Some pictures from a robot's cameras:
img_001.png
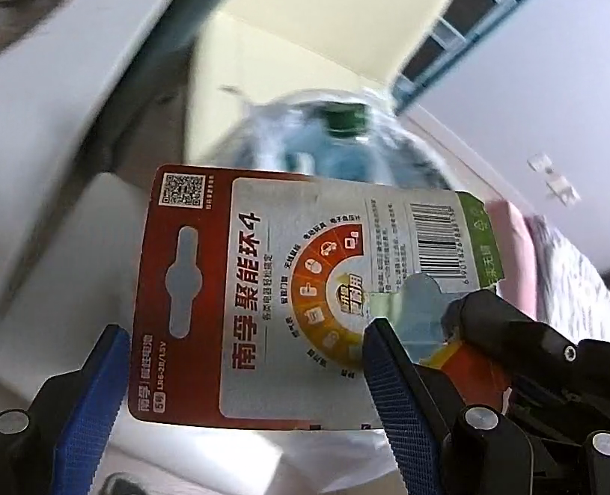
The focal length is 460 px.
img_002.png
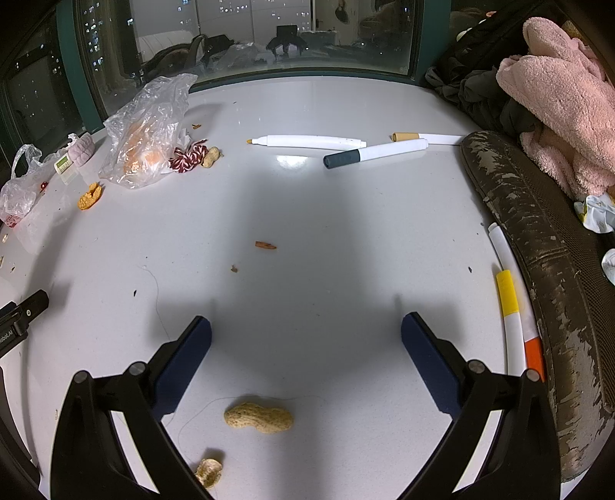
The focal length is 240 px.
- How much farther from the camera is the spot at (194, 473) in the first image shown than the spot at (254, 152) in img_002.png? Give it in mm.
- 287mm.
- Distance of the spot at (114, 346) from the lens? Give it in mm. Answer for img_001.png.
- 103mm.
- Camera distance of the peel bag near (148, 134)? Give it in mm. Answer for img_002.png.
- 175mm.
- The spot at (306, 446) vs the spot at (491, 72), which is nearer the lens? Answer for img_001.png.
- The spot at (306, 446).
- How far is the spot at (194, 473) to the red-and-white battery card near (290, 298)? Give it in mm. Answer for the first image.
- 465mm.
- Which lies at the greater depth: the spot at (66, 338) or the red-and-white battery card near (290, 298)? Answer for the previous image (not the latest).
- The spot at (66, 338).
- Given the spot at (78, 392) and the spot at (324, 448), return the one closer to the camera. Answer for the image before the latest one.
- The spot at (78, 392).
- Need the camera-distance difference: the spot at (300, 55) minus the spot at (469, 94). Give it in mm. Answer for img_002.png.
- 122mm.
